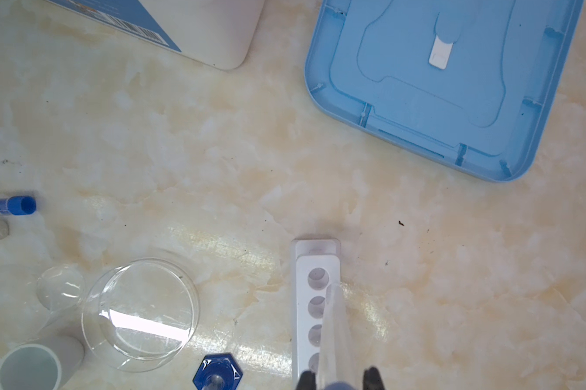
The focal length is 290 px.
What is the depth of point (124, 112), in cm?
26.5
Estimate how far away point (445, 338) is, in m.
0.30
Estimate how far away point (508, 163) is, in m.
0.30
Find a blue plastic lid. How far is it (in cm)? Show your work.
Position in the image: (441, 40)
Endpoints: (322, 4), (560, 75)
Size in the image = √((560 − 322)² + (75 − 4)²) = 248 px
Real size ≈ 25.0 cm
Distance = focal length × real size ÷ size in the image = 290 × 25.0 ÷ 248 = 29.2 cm
